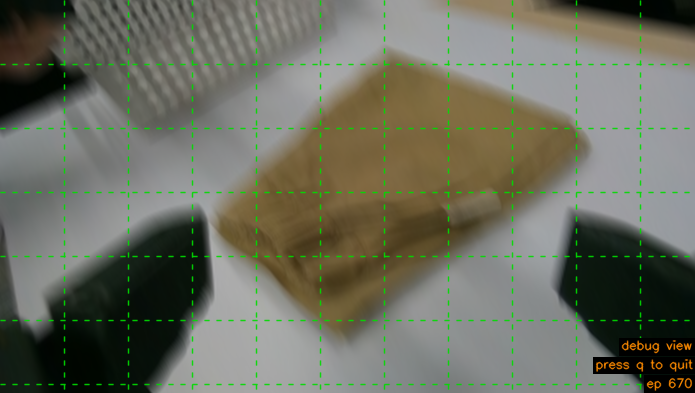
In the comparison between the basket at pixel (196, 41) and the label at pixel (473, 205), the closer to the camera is the label.
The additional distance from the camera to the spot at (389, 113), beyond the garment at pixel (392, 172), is 1.9 inches.
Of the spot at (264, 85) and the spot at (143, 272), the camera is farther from the spot at (264, 85).
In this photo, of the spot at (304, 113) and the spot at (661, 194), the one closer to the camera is the spot at (661, 194).
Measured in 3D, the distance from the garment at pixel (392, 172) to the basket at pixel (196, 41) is 9.7 inches.
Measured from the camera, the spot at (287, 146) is 10.7 inches away.
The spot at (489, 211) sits 8.6 inches from the camera.
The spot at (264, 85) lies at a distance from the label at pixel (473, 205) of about 11.0 inches.
